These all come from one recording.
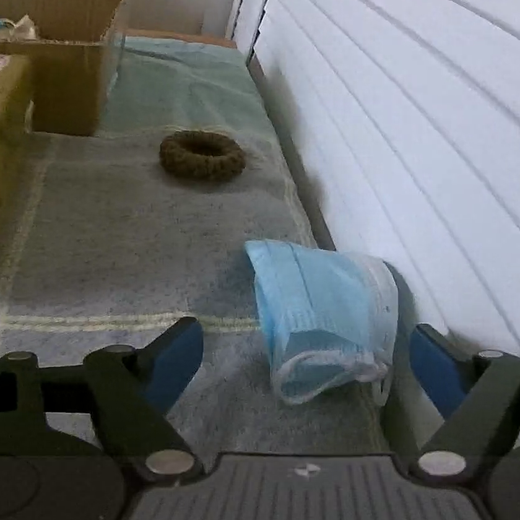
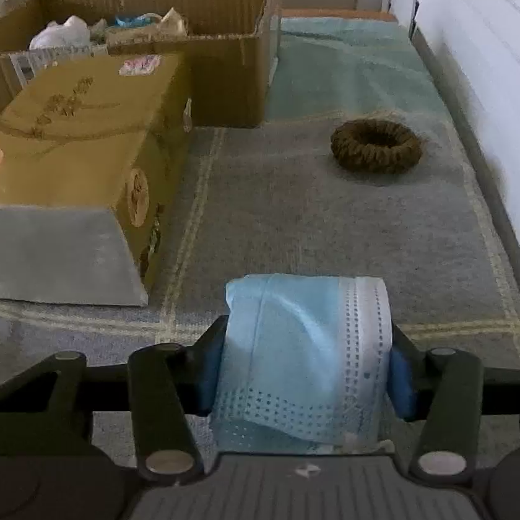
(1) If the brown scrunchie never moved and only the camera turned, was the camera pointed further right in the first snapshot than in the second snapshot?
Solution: Yes
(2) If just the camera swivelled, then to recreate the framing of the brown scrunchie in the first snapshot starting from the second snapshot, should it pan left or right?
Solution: Right
